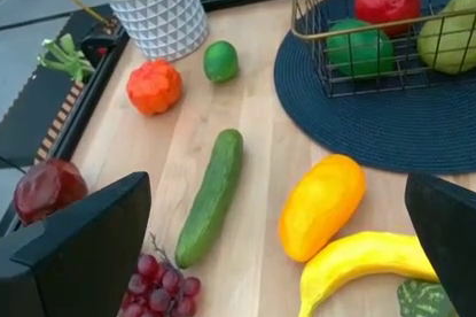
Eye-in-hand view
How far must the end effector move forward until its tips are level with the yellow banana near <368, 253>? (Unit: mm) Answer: Approximately 157mm
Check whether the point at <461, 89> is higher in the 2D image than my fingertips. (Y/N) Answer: Y
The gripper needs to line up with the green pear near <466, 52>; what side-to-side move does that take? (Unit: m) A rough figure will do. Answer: Right: 0.21m
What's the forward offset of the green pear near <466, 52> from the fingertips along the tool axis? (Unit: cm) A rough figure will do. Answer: Approximately 29cm
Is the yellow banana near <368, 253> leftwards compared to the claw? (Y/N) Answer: N
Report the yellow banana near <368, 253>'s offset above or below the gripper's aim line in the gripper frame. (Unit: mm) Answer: Down: 150mm
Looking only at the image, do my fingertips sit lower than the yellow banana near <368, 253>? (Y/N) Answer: N
